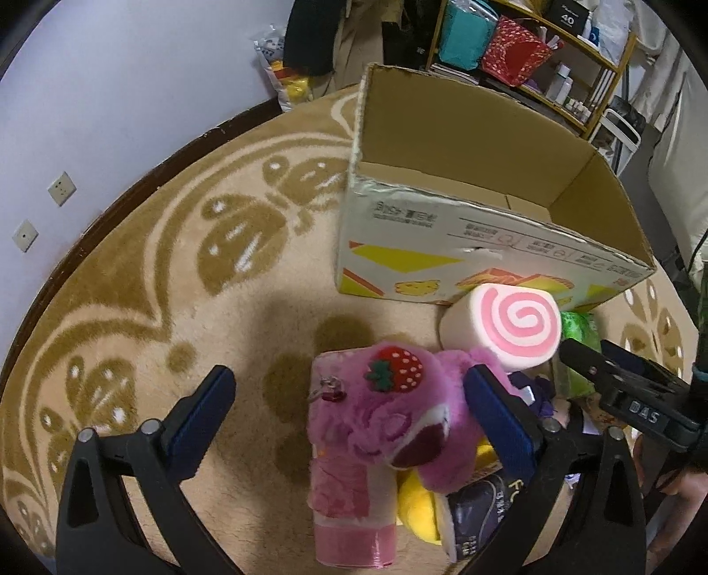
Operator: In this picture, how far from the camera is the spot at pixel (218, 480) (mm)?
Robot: Around 124 millimeters.
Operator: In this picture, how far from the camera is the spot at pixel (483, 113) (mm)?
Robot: Around 175 millimeters.
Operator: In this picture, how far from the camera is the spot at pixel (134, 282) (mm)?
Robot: Around 188 millimeters.
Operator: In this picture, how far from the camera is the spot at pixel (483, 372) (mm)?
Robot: Around 93 millimeters.
